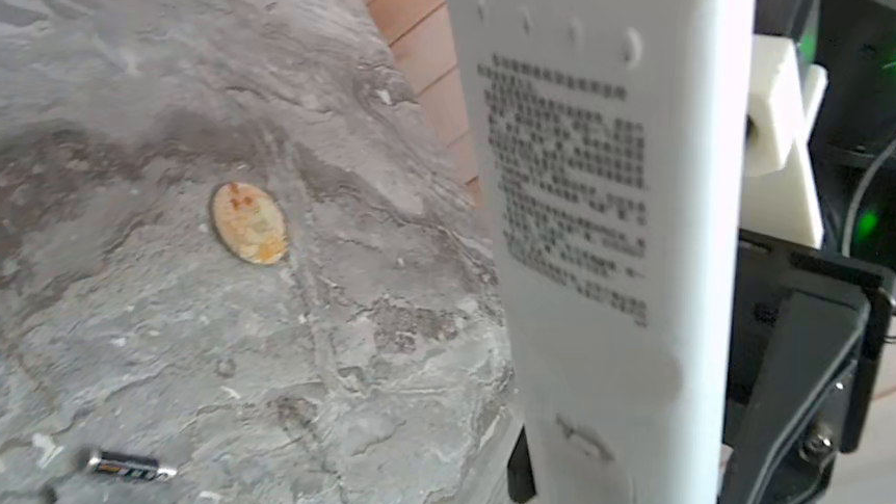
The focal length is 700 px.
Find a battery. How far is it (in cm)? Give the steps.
Pixel: (106, 460)
Opposite edges: (87, 460), (176, 473)
Span in the image = √((176 − 87)² + (473 − 460)²) = 90 px
Actual span ≈ 3.9 cm
Depth = focal length × actual span ÷ span in the image = 700 × 3.9 ÷ 90 = 30.3 cm
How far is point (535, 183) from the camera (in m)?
0.121
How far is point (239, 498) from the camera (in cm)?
36.8
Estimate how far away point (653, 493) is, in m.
0.155
